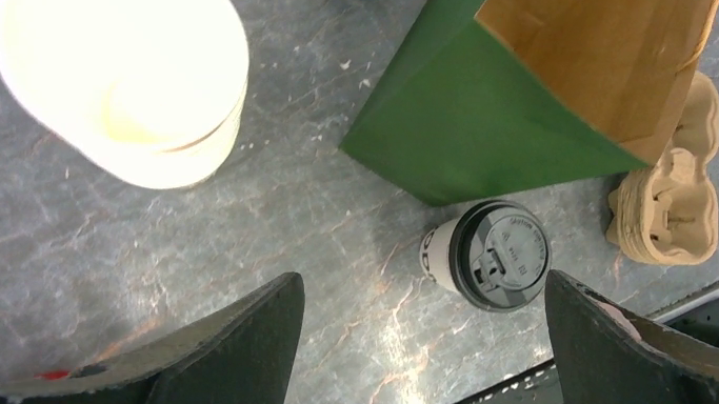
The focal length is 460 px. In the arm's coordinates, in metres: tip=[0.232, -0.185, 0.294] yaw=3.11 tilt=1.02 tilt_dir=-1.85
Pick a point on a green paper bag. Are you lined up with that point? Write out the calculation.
Green paper bag: at (531, 92)
Going straight down, the gripper lands at: (308, 273)
Offset right in the image ≈ 0.061 m
Offset up in the image ≈ 0.081 m
Image right, in the arm's axes = (cos(yaw), sin(yaw)) = (cos(3.11), sin(3.11)) = (-1.000, 0.032)
Image up, in the arm's axes = (-sin(yaw), cos(yaw)) = (-0.032, -1.000)
Move = offset right × image right + offset up × image up = 0.061 × (-1.000, 0.032) + 0.081 × (-0.032, -1.000) = (-0.064, -0.079) m
New position = tip + move = (0.232, -0.185) + (-0.064, -0.079) = (0.168, -0.264) m
Length of the move = √((-0.064)² + (-0.079)²) = 0.102 m
Lined up (within 0.02 m)? 0.102 ≥ 0.02, so no
